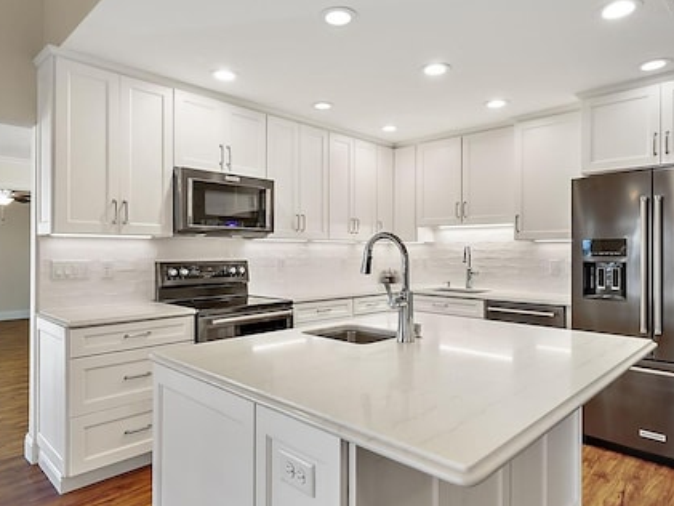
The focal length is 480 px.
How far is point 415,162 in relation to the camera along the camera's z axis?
185 inches

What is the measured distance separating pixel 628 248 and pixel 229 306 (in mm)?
2549

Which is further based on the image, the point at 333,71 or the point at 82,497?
the point at 333,71

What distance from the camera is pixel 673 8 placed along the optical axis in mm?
2132

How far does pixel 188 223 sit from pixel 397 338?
1840 mm

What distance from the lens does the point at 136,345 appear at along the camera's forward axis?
2.69 meters

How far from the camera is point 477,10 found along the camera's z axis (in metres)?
2.14

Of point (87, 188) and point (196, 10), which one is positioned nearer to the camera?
point (196, 10)

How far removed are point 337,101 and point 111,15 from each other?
1.67m

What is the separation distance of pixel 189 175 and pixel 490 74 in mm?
2040

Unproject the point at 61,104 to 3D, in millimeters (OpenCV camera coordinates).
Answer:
(-1562, -840, 2681)

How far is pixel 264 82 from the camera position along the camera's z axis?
10.3 ft

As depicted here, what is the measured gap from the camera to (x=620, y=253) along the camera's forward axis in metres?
3.01

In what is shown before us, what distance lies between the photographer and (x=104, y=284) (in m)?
3.14

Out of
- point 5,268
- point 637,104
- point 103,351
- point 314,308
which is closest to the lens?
point 103,351

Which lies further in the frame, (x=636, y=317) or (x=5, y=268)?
(x=5, y=268)

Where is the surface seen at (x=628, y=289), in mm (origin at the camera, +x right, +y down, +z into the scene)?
(1803, 222, 2957)

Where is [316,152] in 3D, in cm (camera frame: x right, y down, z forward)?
(-18, -87, 413)

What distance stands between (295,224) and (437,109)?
4.79 ft

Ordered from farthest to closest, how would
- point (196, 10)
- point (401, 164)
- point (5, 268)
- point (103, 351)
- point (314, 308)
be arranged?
point (5, 268) → point (401, 164) → point (314, 308) → point (103, 351) → point (196, 10)

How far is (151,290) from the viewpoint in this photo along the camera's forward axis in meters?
3.36

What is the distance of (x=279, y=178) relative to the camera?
3831 millimetres

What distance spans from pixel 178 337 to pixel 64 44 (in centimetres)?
175
